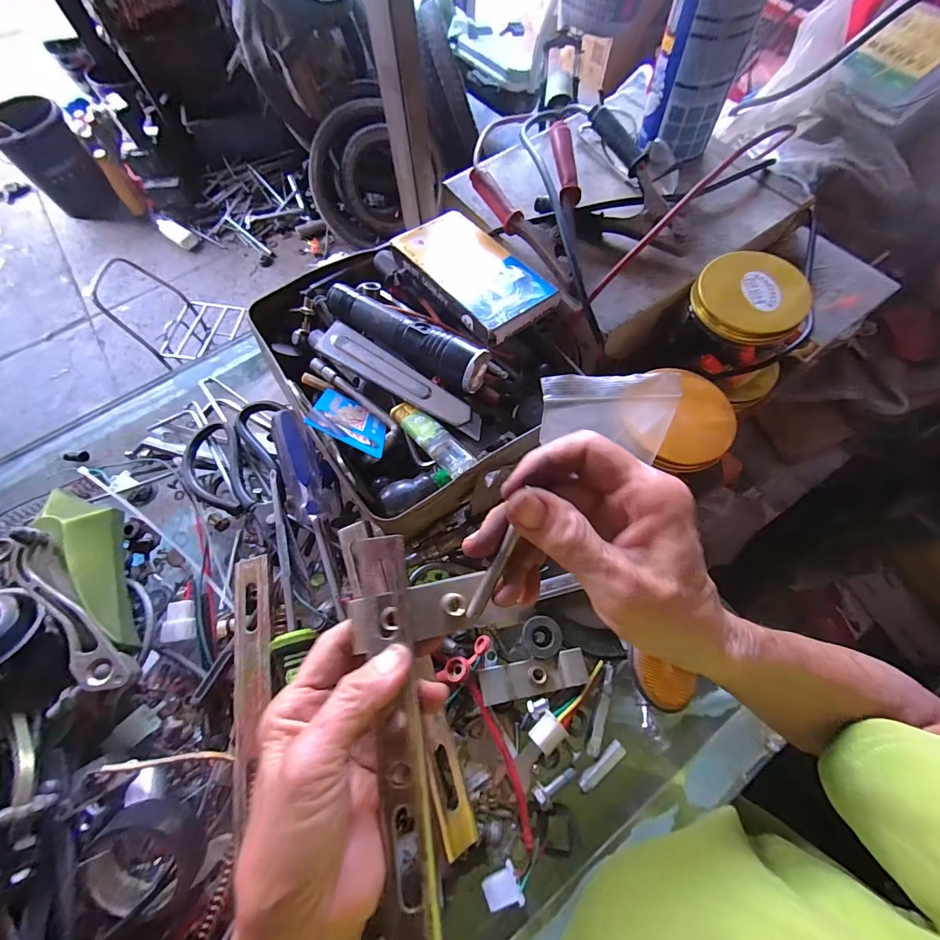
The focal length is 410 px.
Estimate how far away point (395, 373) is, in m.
0.321
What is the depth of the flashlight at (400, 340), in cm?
32.3
